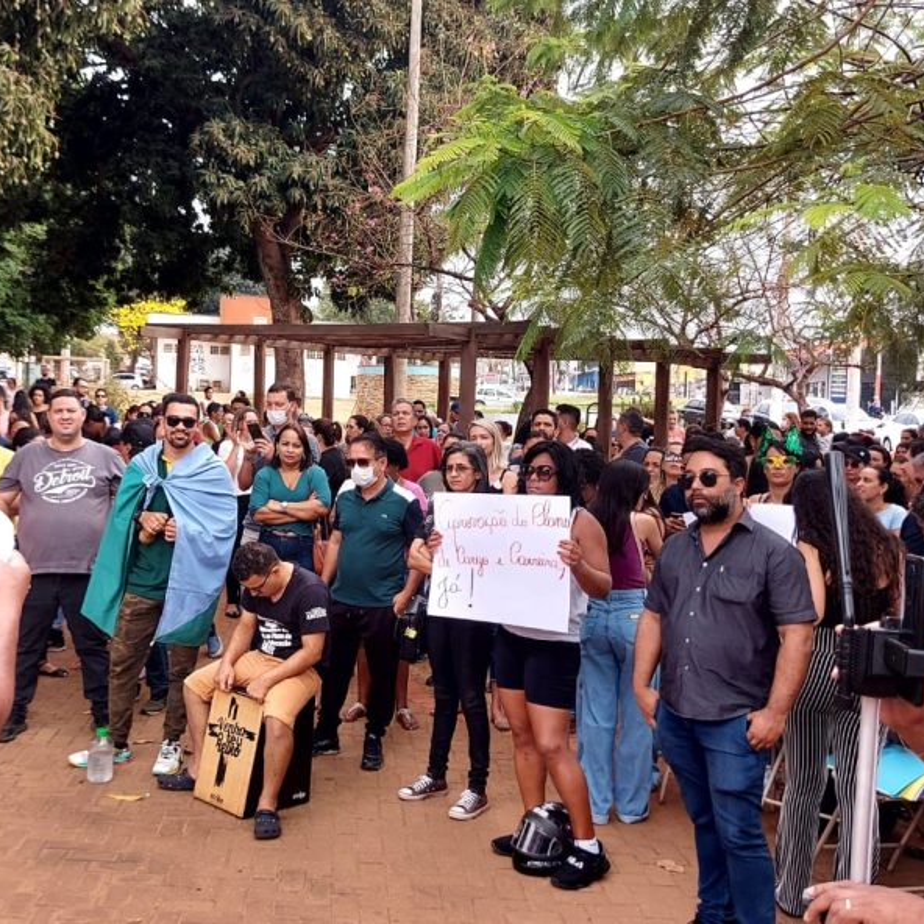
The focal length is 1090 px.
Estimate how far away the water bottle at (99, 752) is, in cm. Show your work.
Edge pixels: (104, 728), (98, 783)
True size: about 30.8 cm
Size in pixels = sqrt((104 - 98)^2 + (783 - 728)^2) = 55 px
Depth = focal length * true size / size in pixels = 1090 * 30.8 / 55 = 610.4 cm
